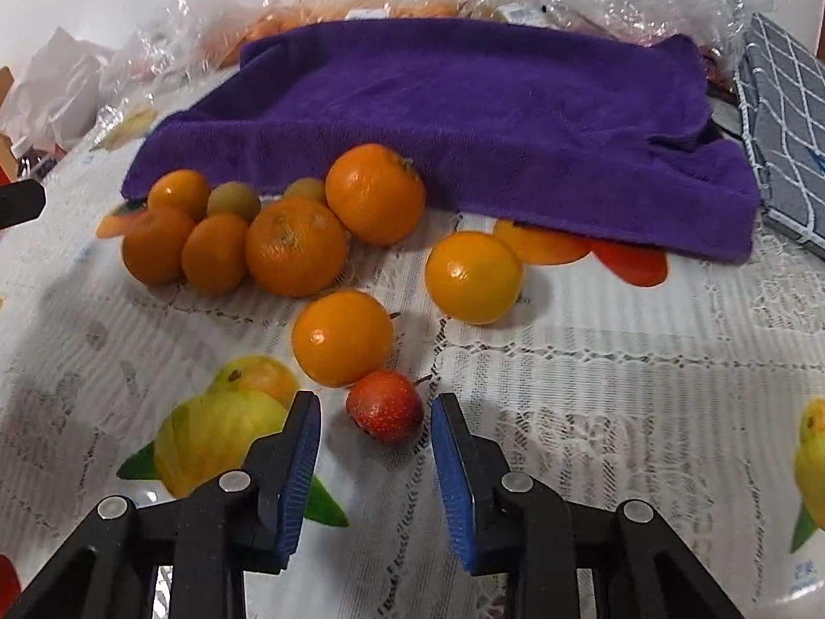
true width of the small red fruit @ (384, 404) = 0.9 inches
the orange @ (342, 335) vs the small red fruit @ (384, 404) closest = the small red fruit
